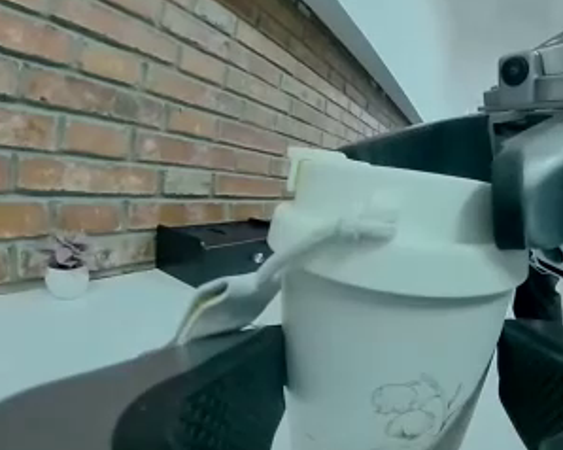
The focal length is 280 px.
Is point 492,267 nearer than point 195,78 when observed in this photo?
Yes

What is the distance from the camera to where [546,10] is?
58.34 inches

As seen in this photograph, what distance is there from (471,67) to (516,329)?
3.51 metres

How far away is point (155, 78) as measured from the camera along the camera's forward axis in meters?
0.48

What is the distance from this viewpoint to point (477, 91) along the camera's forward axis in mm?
2398

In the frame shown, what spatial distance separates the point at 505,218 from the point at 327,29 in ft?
3.29

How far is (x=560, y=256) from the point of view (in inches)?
3.99

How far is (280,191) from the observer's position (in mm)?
812

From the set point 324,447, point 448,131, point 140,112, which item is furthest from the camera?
point 140,112

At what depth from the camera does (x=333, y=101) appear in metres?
0.95

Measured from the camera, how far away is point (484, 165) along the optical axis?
0.429ft

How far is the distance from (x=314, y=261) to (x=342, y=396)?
0.126ft

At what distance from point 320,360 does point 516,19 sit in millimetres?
3742

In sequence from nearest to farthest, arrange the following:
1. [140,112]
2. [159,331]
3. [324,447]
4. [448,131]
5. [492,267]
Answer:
[492,267] → [324,447] → [448,131] → [159,331] → [140,112]

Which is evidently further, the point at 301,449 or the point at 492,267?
the point at 301,449

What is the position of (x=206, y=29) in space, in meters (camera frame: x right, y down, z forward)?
(-0.174, -0.379, 0.521)

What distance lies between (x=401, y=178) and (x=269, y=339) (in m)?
0.06

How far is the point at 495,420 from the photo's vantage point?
17.1 cm

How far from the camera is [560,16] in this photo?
1.43m

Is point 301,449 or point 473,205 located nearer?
point 473,205

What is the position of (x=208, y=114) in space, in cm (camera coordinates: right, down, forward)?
(-15.7, -21.9, 58.1)

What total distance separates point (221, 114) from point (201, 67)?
0.11 meters

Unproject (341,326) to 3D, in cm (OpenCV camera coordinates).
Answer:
(1.3, 2.4, 6.5)
